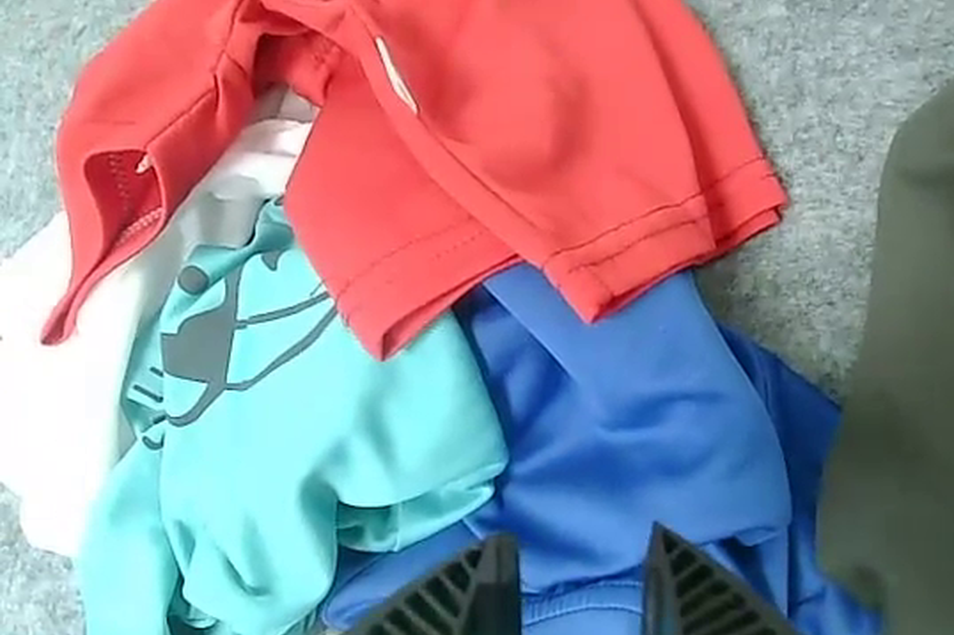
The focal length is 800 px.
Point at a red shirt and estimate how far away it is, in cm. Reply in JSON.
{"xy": [554, 130], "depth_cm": 23.0}
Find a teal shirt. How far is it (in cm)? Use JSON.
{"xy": [286, 446], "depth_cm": 23.1}
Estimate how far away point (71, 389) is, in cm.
28.4
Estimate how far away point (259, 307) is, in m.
0.24
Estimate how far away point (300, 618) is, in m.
0.26
